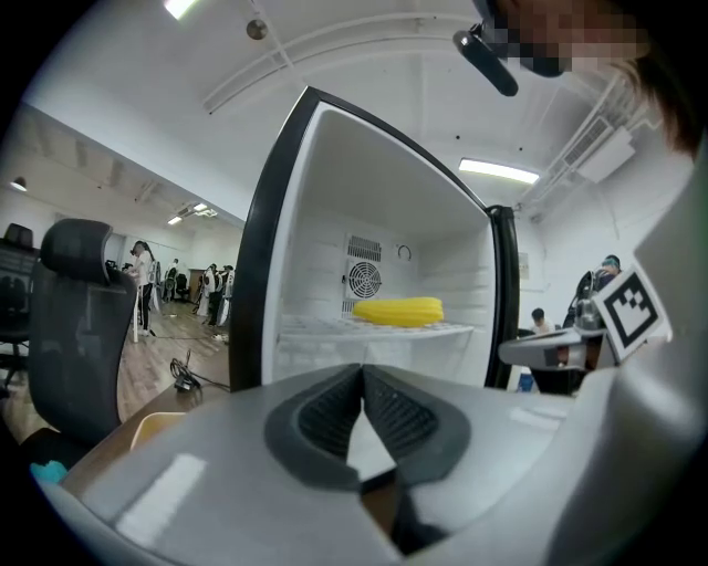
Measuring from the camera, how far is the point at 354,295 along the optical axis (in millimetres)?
370

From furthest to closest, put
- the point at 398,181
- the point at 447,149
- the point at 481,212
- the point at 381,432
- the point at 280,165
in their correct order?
the point at 447,149
the point at 481,212
the point at 398,181
the point at 280,165
the point at 381,432

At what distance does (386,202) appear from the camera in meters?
0.310

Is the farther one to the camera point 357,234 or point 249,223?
point 357,234

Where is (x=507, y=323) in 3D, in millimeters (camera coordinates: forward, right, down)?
(265, 299, 83)

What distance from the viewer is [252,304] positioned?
9.7cm

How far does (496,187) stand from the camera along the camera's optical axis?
2376 mm

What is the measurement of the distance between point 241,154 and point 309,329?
3575 mm

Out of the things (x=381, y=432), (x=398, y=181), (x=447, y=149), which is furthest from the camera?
(x=447, y=149)

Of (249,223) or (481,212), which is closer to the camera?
(249,223)

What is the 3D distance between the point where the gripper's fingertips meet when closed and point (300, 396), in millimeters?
55

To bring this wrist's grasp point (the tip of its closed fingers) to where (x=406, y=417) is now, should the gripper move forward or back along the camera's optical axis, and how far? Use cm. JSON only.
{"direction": "back", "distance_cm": 4.5}

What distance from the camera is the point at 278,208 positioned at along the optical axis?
107 millimetres

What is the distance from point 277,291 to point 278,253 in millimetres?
26

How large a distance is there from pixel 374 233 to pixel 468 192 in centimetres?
22.9

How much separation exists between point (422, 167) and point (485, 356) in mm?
369

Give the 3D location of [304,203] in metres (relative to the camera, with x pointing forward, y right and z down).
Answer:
(0.317, -0.109, -0.161)

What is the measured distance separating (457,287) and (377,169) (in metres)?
0.307

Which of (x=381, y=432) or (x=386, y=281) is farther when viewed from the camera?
(x=386, y=281)

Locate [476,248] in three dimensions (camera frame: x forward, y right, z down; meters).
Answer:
(0.329, 0.267, -0.077)

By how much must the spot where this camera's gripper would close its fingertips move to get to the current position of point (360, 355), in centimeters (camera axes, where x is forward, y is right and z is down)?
(26.5, -0.3, 12.0)

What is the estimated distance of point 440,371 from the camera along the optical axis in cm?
35.5

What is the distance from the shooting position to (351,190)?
0.279 metres

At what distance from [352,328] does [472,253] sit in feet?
1.050

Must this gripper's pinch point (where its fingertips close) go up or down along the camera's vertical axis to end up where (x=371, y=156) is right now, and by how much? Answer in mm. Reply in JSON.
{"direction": "up", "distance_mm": 228}

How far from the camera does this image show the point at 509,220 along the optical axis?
286mm

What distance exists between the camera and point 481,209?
0.291 m
